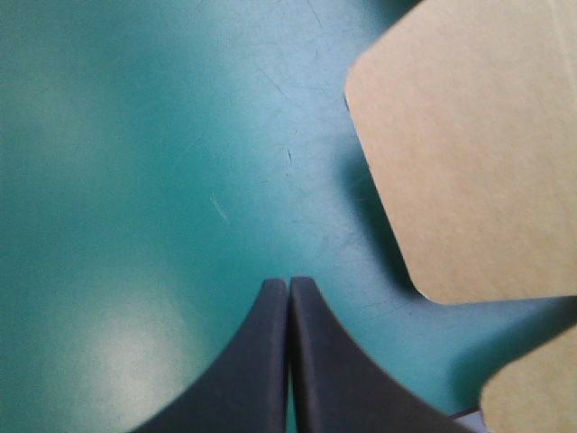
**Question:** What is the depth value of the surface at (x=223, y=322)? Use a full sentence.
**Answer:** The estimated depth of the surface at (x=223, y=322) from the camera is 26.0 cm.

**Question:** need distance the surface at (x=103, y=305) to the surface at (x=474, y=336)
Use a full sentence.
**Answer:** The actual distance between the surface at (x=103, y=305) and the surface at (x=474, y=336) is close to 21.4 cm.

**Question:** Which object, the surface at (x=103, y=305) or the surface at (x=355, y=382), has more distance to the camera? Use a full sentence.
**Answer:** In terms of distance to the camera, between the surface at (x=103, y=305) and the surface at (x=355, y=382) the larger belongs to the surface at (x=103, y=305).

**Question:** From this vantage point, how far off is the surface at (x=474, y=336)? Use a full sentence.
**Answer:** From the viewpoint of this photo, the surface at (x=474, y=336) is 24.9 cm away.

**Question:** Compare the depth of the surface at (x=496, y=343) and the surface at (x=440, y=16); which is closer to the camera? Use a full sentence.
**Answer:** Comparing the surface at (x=496, y=343) with the surface at (x=440, y=16), the nearer to the camera is the surface at (x=440, y=16).

